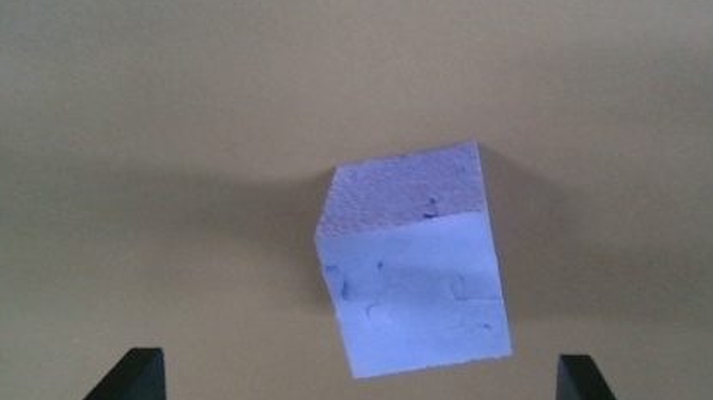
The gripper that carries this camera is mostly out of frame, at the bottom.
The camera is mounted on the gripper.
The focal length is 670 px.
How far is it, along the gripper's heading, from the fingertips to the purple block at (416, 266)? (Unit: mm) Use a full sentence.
The axial distance from the jaws to the purple block at (416, 266) is 60 mm.
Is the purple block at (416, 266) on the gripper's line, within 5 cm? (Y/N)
Y.
